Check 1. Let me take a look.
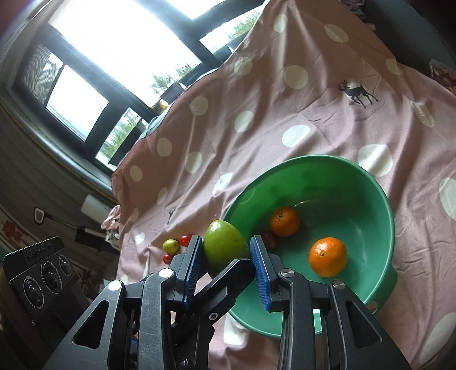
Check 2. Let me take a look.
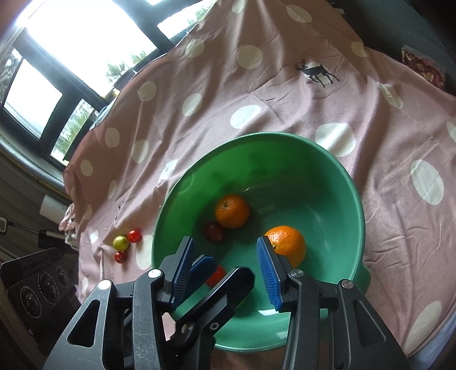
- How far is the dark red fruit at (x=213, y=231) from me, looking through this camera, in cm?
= 21.7
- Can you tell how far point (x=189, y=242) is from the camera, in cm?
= 10.7
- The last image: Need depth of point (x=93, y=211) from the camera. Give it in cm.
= 54.3
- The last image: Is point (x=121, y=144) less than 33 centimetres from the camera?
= No
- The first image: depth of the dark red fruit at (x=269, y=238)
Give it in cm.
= 23.7
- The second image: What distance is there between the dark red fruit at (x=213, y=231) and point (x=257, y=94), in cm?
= 29.9
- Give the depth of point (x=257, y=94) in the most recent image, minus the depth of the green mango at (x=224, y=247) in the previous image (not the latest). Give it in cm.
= 22.3
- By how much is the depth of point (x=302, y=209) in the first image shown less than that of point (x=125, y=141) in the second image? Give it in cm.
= 24.5
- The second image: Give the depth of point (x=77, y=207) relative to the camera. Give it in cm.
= 54.8
